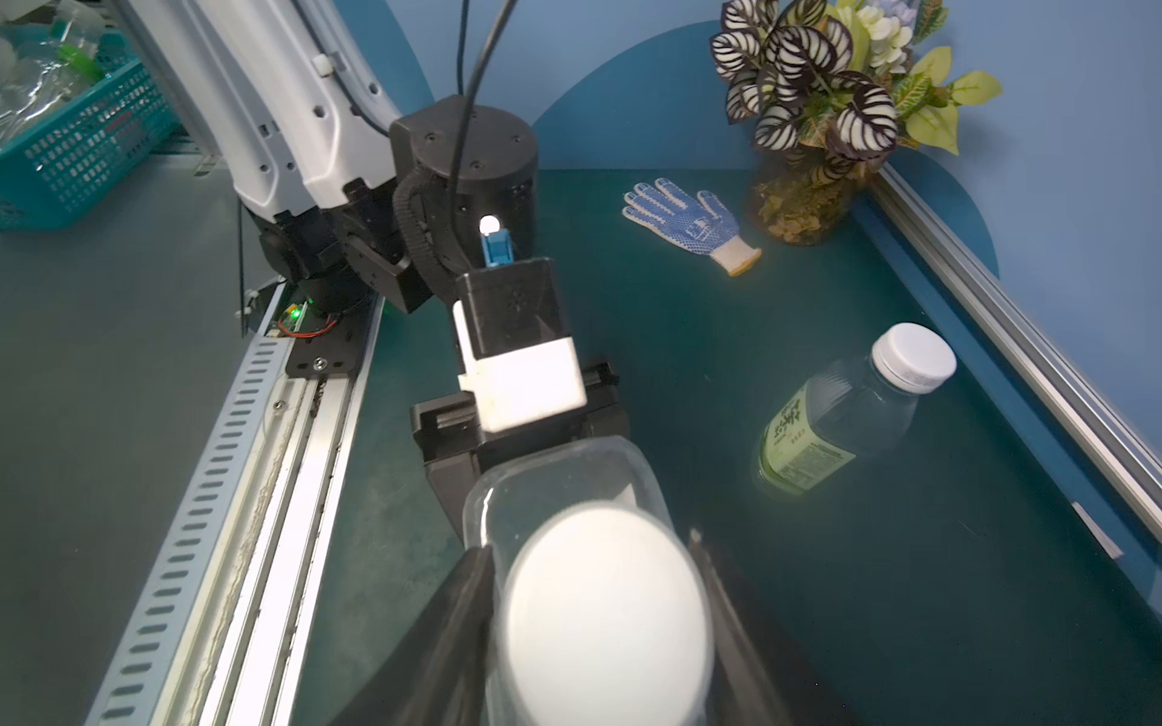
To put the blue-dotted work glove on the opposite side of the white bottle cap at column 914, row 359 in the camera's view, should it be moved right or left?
Right.

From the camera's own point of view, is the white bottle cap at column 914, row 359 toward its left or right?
Right.

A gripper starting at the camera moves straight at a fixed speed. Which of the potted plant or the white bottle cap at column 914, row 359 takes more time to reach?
The potted plant.

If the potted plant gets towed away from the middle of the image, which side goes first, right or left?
Right.

